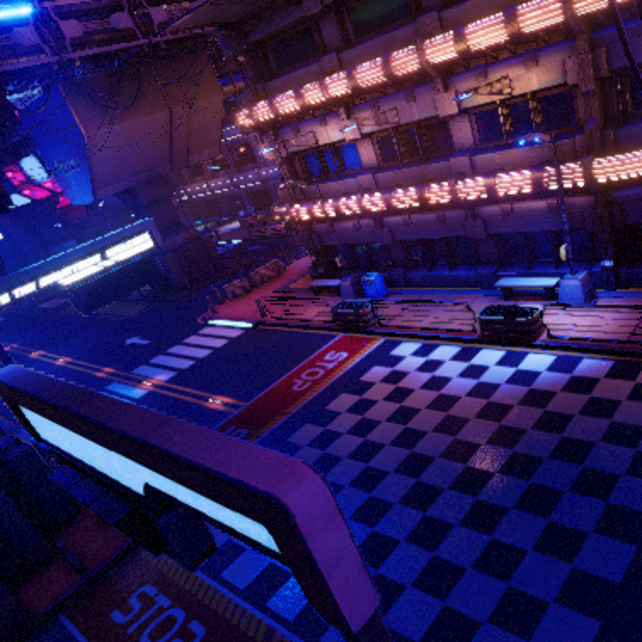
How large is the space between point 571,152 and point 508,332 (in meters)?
6.29

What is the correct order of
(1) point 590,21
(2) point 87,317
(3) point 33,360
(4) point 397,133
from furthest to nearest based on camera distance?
(2) point 87,317 > (3) point 33,360 > (4) point 397,133 > (1) point 590,21

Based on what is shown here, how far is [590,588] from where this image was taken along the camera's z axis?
29.4 ft

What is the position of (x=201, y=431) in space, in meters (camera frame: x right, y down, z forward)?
(-0.70, 0.69, 3.42)

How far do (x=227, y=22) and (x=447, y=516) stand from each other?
73.2 ft

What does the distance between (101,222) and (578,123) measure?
6046 cm

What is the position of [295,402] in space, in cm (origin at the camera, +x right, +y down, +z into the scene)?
(-81, 303, 1986)

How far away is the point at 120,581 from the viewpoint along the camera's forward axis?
1432cm

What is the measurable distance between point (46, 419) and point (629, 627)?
9.14 m

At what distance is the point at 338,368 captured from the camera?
21170 mm

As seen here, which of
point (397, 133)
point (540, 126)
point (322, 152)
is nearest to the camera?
point (540, 126)

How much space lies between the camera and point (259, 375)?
2325 centimetres

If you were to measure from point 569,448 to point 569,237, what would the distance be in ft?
27.8

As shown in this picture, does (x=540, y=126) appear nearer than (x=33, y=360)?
Yes

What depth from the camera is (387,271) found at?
88.5ft

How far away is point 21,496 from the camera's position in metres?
16.9

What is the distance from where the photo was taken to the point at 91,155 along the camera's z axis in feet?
117

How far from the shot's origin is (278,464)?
9.12 feet

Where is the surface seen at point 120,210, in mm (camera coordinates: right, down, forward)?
(-22746, -12444, 69482)

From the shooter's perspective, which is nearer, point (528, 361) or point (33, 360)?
point (528, 361)

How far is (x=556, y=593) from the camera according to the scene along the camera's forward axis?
360 inches

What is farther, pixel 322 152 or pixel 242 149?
pixel 242 149

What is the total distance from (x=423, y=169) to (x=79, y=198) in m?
26.0
